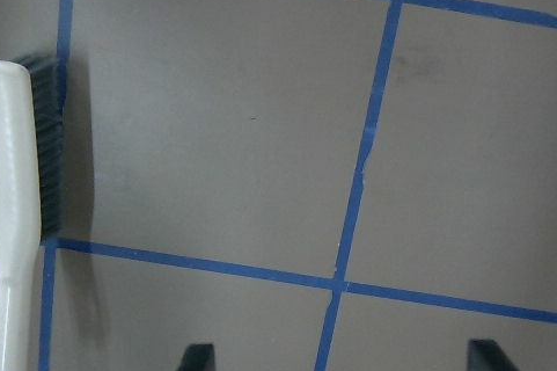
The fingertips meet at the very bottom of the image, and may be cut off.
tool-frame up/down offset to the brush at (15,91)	up 9.2 cm
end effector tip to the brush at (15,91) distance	31.0 cm
